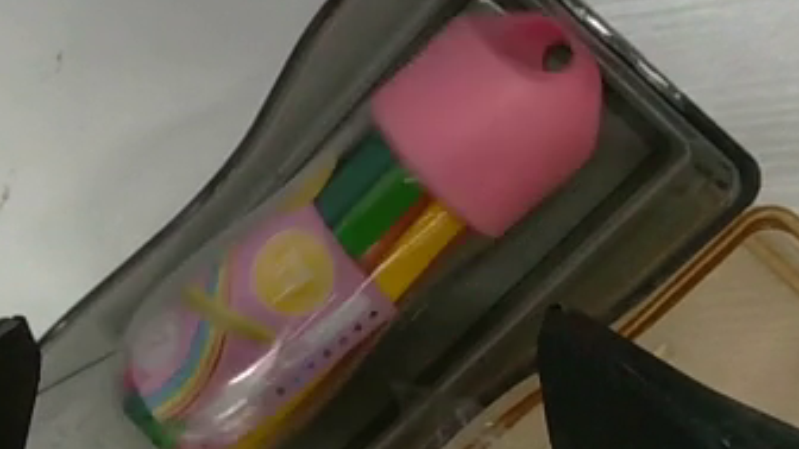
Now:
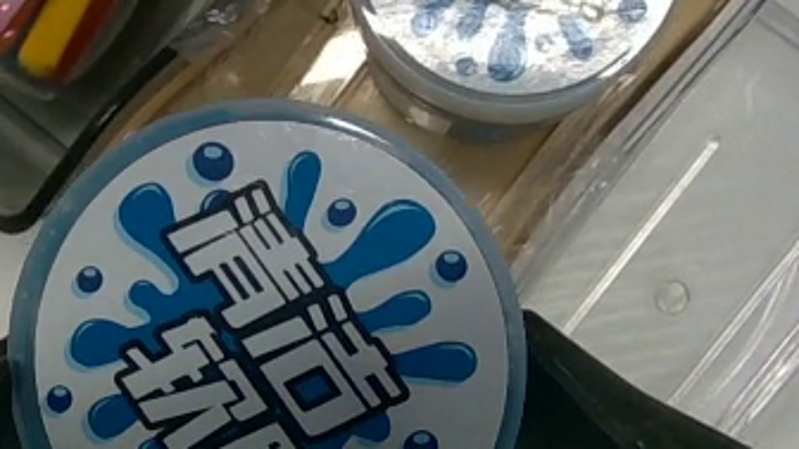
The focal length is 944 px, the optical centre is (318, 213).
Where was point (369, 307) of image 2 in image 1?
out of view
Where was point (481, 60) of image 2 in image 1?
out of view
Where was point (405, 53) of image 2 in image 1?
out of view
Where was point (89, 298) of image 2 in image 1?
out of view
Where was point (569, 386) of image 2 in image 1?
on the gripper
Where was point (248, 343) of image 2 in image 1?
out of view
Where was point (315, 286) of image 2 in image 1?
out of view
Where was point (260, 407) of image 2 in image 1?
out of view
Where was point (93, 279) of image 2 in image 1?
out of view
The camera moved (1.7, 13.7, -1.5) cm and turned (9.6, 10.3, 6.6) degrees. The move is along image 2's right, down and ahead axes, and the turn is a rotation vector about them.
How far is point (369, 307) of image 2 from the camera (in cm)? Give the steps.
Match in image 1: out of view, so can't triangulate
Depth ≈ 11.2 cm
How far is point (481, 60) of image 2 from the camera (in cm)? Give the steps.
Match in image 1: out of view, so can't triangulate
Depth ≈ 17.1 cm
